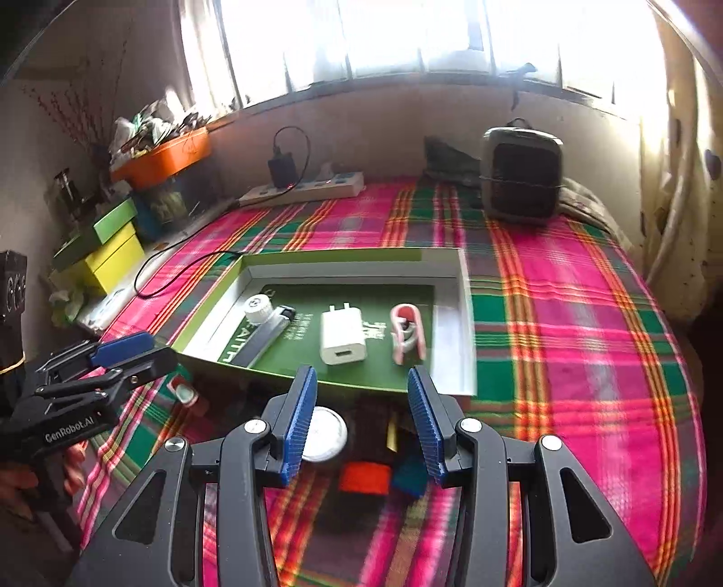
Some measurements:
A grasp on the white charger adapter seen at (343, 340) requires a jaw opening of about 1.3 inches.
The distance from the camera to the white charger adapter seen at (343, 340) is 8.0 inches.
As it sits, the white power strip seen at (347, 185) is 1.0 inches tall.
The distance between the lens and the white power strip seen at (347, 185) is 18.1 inches.
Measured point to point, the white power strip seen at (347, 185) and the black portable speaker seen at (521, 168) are 11.5 inches apart.
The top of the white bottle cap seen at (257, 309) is 0.8 inches above the work surface.
